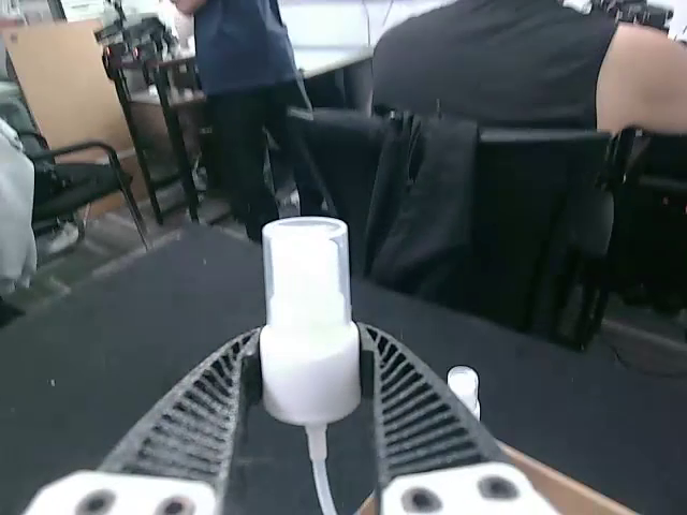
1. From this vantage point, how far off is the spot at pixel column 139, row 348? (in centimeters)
53.2 centimeters
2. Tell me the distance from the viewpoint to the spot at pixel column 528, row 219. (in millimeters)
640 millimeters
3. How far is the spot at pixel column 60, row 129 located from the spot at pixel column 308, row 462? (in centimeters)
178.6 centimeters
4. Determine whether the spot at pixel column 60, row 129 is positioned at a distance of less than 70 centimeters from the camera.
No
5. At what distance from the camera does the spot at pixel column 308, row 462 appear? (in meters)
0.394 meters
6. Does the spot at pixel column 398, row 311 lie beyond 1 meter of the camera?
No
